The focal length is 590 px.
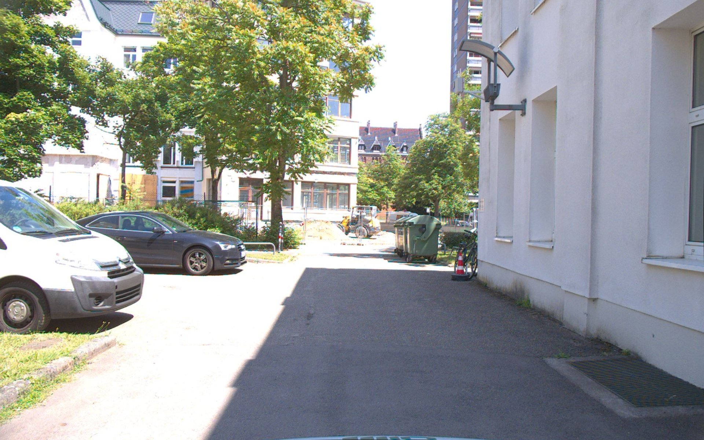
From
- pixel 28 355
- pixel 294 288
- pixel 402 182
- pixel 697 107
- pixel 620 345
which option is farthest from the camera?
pixel 402 182

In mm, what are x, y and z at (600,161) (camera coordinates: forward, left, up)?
(7180, -2945, 641)

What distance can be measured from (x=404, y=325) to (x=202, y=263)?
6.89m

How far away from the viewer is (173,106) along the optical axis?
79.1 ft

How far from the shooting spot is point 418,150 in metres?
65.6

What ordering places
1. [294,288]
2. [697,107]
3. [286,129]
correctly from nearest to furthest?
1. [697,107]
2. [294,288]
3. [286,129]

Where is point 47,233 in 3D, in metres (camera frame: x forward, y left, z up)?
(7.25, 3.81, -0.20)

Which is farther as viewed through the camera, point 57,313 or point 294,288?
point 294,288

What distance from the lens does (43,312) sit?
22.5 feet

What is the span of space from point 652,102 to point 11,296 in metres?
7.38

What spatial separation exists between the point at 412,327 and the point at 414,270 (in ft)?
26.1

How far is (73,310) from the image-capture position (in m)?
6.87

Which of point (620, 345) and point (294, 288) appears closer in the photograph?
point (620, 345)

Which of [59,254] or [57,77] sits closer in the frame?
[59,254]

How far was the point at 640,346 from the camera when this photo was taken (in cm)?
625

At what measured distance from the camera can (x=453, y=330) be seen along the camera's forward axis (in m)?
7.65

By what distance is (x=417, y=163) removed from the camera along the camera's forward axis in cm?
6581

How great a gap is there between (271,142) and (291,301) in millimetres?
13416

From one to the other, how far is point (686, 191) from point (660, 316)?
126 cm

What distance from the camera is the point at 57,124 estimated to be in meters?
22.2

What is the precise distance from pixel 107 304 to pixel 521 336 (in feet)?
16.6

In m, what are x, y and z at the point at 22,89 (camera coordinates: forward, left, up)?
(24.49, 13.89, 5.01)

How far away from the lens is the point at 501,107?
1019 centimetres
